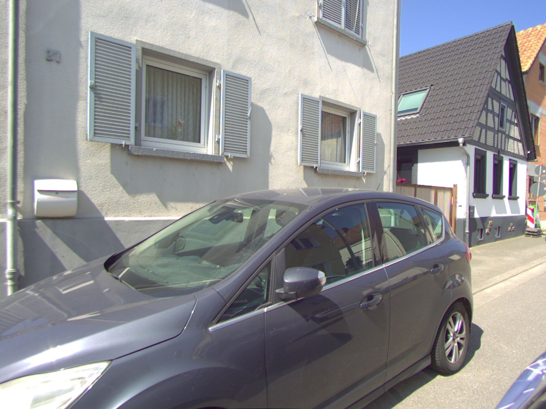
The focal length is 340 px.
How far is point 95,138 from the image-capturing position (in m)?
3.80

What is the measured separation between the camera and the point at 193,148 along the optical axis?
15.9 feet

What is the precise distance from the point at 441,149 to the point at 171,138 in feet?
30.9

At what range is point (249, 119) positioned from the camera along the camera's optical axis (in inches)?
203

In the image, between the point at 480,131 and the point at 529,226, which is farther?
the point at 529,226

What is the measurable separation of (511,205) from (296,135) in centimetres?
1185

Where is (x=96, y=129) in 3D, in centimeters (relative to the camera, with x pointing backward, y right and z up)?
(-380, -201, 82)

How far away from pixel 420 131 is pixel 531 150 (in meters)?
6.95

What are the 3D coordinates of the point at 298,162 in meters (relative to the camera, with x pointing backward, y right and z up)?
(-5.84, 0.43, 0.69)

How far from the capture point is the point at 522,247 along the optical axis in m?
11.2

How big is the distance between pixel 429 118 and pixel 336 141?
635 centimetres

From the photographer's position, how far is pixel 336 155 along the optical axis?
7.08 m

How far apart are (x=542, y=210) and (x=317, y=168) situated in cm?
1784

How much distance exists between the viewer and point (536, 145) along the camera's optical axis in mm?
17112

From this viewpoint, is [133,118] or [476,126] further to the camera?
[476,126]

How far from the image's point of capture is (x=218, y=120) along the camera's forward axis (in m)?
4.87

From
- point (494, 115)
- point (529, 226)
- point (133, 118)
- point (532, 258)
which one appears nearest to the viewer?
point (133, 118)

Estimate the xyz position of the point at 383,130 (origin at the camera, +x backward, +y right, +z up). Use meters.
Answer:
(-7.42, 2.40, 1.56)

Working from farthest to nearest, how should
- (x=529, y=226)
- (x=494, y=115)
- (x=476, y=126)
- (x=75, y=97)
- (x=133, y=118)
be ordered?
(x=529, y=226), (x=494, y=115), (x=476, y=126), (x=133, y=118), (x=75, y=97)

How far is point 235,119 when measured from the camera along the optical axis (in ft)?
16.3

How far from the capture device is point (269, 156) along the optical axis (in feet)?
18.0

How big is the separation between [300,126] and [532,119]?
13.6 m
